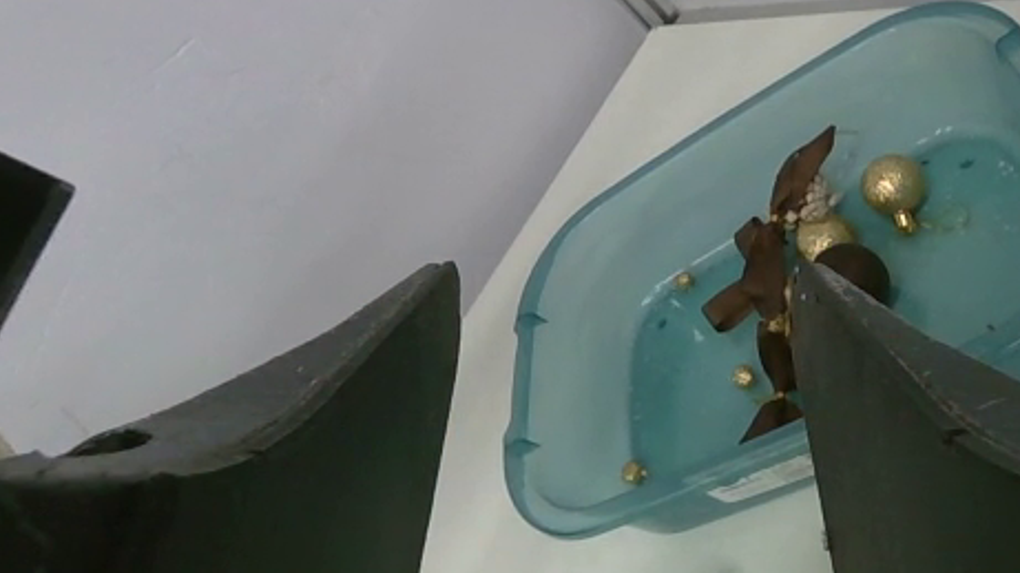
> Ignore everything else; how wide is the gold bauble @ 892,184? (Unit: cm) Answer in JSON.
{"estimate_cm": 3.8}
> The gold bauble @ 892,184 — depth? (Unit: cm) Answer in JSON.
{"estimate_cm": 51.6}
